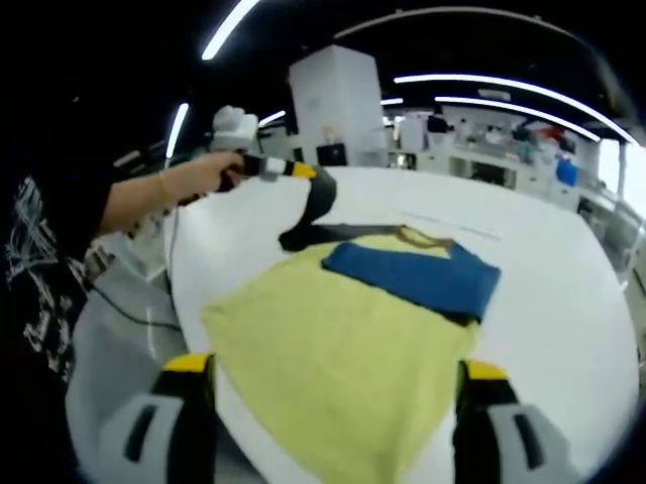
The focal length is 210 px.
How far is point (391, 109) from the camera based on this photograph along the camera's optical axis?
4.154 m

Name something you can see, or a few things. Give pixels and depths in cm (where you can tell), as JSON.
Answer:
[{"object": "yellow T-shirt", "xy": [343, 343], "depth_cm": 23.7}, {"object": "white table", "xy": [565, 303]}, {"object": "black sleeve", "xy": [315, 207]}]

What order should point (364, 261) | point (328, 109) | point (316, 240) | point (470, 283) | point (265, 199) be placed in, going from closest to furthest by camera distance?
1. point (470, 283)
2. point (364, 261)
3. point (316, 240)
4. point (265, 199)
5. point (328, 109)

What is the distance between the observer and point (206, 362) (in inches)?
3.25

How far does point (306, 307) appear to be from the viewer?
0.300 m

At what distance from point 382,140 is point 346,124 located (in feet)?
1.806

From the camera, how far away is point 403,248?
0.382 meters

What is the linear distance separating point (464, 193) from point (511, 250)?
0.371 meters

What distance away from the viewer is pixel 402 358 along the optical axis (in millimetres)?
204

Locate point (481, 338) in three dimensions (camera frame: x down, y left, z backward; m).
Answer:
(0.094, -0.178, -0.193)

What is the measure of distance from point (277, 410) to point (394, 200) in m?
0.606

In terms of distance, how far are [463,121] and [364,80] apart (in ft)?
10.047

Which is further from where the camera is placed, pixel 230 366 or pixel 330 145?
pixel 330 145

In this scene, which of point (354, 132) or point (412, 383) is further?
point (354, 132)

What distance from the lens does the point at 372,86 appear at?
2.473m

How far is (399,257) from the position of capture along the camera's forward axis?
356 mm

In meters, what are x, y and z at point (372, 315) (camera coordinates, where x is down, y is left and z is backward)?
(0.072, -0.054, -0.265)

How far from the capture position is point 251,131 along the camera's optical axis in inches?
10.41
